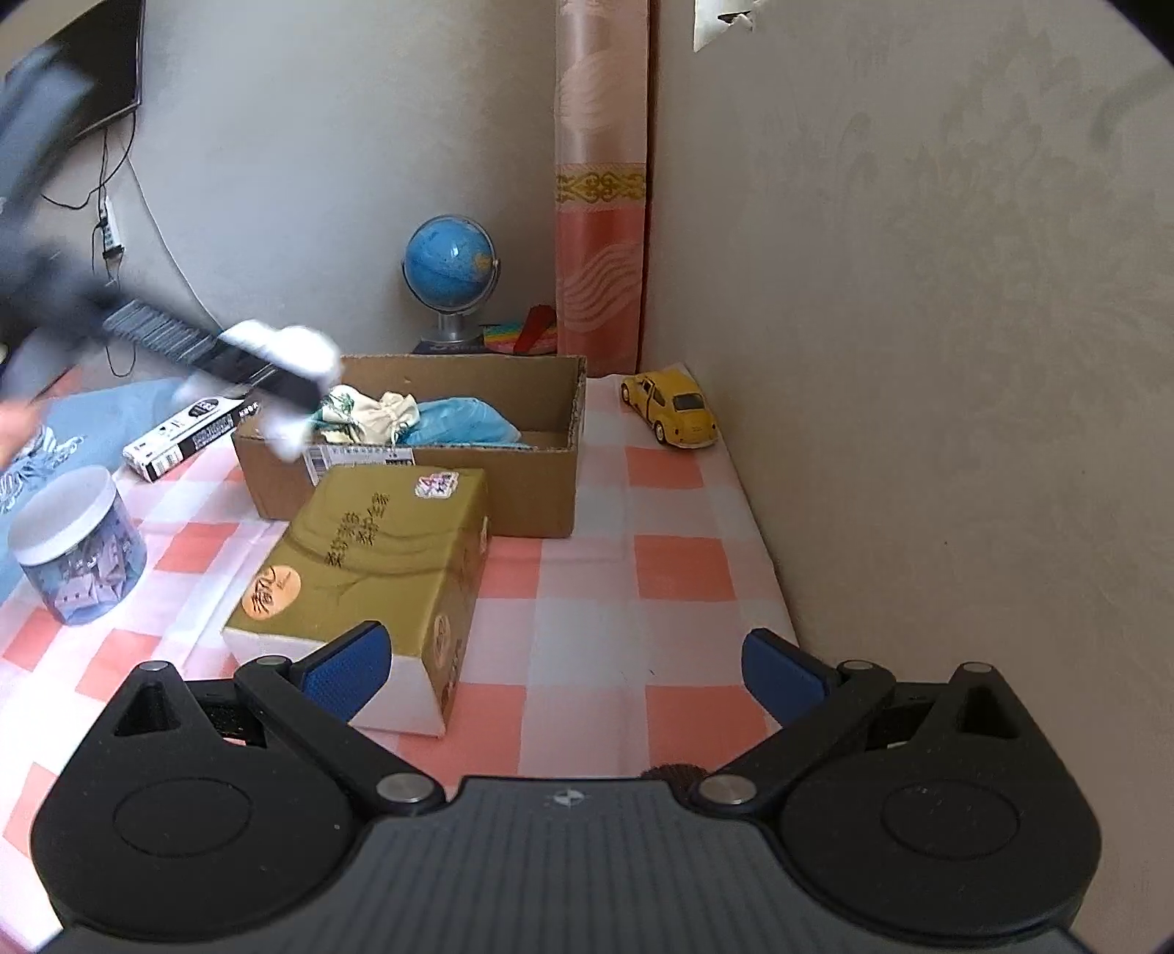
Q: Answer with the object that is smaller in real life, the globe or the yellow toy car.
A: The yellow toy car
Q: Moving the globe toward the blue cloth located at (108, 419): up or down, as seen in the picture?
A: Down
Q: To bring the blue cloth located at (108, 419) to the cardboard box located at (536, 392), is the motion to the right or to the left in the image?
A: Right
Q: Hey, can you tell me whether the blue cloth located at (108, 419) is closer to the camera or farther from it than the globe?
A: Closer
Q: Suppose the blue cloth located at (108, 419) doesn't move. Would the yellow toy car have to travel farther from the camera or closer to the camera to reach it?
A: Farther
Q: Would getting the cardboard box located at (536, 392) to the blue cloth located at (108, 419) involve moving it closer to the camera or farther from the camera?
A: Farther
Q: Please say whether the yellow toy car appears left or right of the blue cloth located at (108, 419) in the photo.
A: Right
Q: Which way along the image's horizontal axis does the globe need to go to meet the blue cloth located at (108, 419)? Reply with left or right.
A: Left
